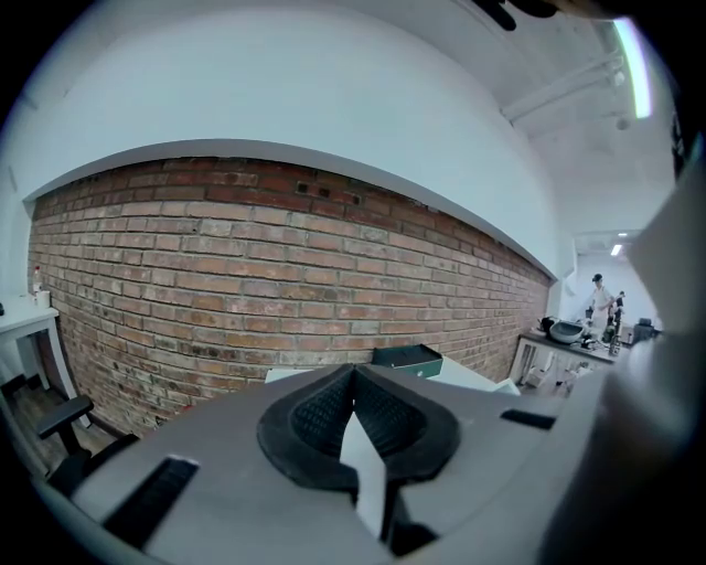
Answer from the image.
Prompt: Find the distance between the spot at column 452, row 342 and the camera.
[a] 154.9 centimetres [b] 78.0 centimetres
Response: [b] 78.0 centimetres

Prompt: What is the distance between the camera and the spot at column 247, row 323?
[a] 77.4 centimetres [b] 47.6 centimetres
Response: [b] 47.6 centimetres

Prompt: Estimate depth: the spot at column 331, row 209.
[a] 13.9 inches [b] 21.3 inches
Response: [b] 21.3 inches

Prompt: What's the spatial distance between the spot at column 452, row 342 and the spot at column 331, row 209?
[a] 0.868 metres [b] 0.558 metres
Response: [a] 0.868 metres

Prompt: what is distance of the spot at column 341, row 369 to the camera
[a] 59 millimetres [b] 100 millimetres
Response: [b] 100 millimetres

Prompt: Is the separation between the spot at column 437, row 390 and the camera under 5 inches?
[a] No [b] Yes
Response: [b] Yes

